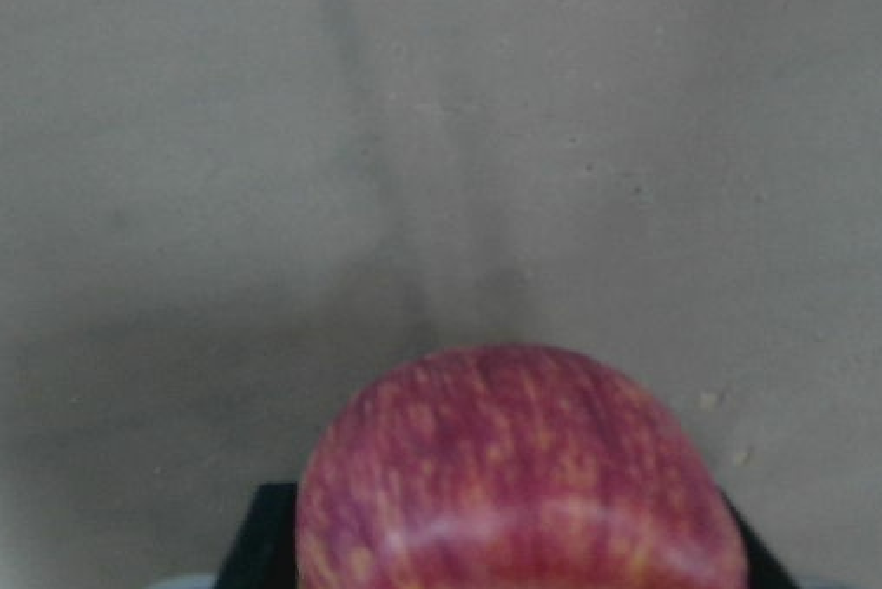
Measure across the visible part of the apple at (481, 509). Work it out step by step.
True size ≈ 6.0 cm
Edges: (297, 509), (728, 509)
Size in pixels = 728 − 297 = 431 px
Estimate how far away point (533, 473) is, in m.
0.103
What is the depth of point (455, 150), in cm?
14.6
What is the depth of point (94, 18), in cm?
14.0
